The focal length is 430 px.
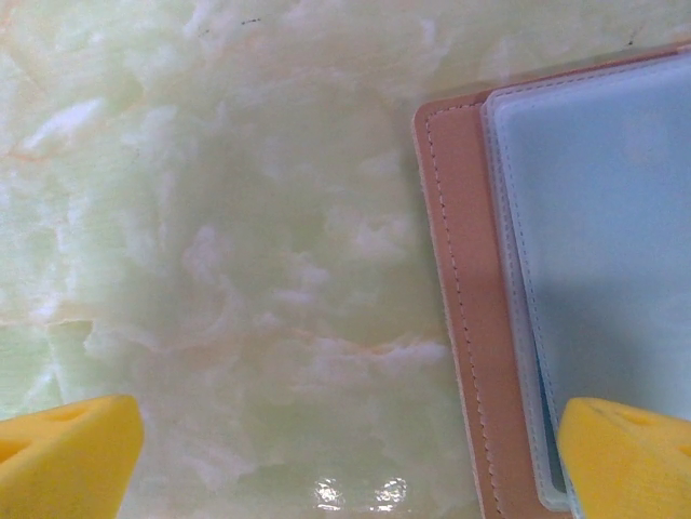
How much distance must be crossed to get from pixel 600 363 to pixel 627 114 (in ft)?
0.18

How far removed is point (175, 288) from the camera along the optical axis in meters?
0.12

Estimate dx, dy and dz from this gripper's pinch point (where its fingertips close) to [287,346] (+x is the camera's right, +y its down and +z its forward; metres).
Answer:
(-0.017, -0.006, 0.019)

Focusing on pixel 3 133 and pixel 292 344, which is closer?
pixel 292 344

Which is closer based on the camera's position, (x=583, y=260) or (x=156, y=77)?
(x=583, y=260)

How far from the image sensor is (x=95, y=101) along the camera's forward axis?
5.02 inches

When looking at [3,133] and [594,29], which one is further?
[3,133]

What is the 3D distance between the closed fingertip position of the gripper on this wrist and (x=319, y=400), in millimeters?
20

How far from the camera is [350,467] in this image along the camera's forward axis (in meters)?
0.11

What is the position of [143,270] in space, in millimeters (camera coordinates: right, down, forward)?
(-59, 3, 123)

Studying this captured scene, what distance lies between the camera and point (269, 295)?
0.378ft

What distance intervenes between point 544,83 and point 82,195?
0.13 meters

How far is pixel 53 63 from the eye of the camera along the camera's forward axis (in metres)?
0.13

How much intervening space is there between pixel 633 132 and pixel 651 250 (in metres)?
0.03

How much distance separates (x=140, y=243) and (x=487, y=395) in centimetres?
10.4

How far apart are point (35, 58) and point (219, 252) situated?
8.8 cm

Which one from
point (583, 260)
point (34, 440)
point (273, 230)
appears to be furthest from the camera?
point (273, 230)

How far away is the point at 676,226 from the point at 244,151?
106 mm

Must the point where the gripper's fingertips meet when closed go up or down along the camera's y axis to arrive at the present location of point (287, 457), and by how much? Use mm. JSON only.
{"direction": "down", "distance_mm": 23}

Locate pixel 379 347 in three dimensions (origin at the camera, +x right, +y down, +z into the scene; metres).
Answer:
(0.009, 0.023, 0.109)

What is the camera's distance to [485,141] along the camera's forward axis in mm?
100

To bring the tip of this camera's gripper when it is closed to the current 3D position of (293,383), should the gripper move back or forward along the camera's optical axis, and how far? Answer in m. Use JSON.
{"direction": "forward", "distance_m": 0.018}

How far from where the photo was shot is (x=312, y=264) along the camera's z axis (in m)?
0.11

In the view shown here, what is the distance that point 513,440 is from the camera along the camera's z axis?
0.334 ft

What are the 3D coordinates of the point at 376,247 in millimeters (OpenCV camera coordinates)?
(8, -3, 110)

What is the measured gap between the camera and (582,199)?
9.4 cm

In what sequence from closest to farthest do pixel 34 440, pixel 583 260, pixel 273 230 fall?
pixel 34 440 → pixel 583 260 → pixel 273 230
